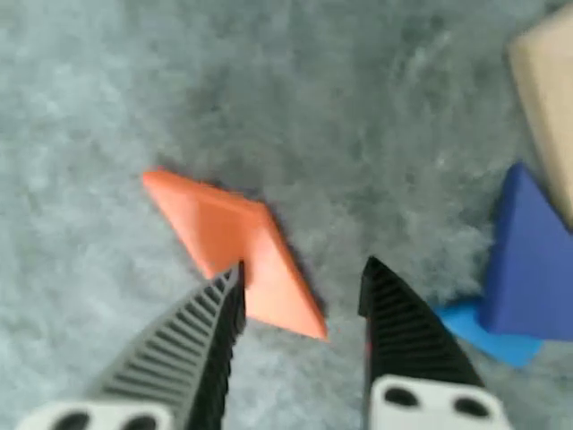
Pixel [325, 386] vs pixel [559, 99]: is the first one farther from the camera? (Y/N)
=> Y
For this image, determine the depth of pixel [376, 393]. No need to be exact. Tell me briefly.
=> It's roughly 7 centimetres from the lens.
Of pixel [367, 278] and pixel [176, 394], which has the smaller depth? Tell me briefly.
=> The closer one is pixel [176, 394].
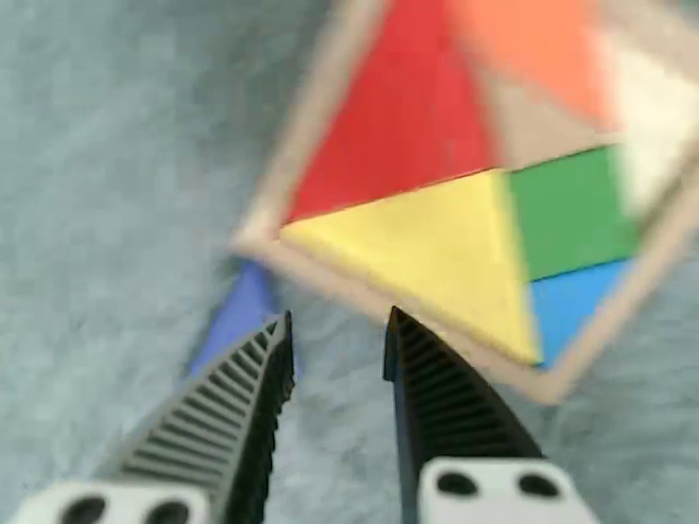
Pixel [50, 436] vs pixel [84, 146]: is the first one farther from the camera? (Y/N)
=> Y
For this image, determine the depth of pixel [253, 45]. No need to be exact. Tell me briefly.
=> It's roughly 15 centimetres from the lens.
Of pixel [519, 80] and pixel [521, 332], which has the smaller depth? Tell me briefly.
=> The closer one is pixel [519, 80].
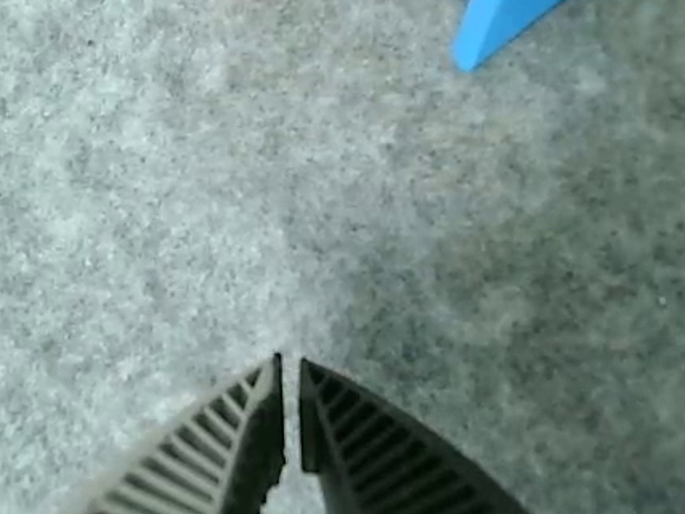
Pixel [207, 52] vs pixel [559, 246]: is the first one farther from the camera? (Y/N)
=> Y
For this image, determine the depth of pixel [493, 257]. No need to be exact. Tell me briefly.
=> It's roughly 12 centimetres from the lens.
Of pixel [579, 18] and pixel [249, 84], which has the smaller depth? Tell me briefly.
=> The closer one is pixel [579, 18].
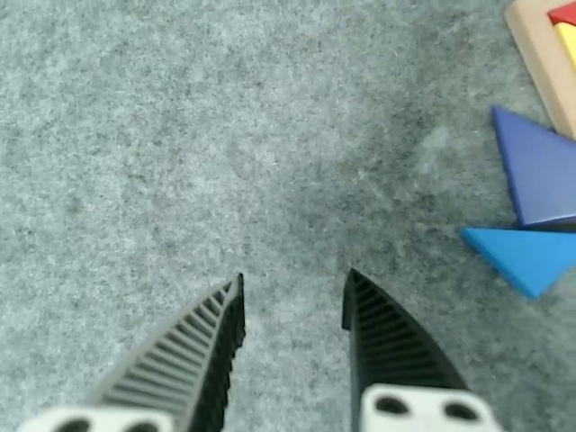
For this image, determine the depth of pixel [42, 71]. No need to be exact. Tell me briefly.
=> It's roughly 16 centimetres from the lens.
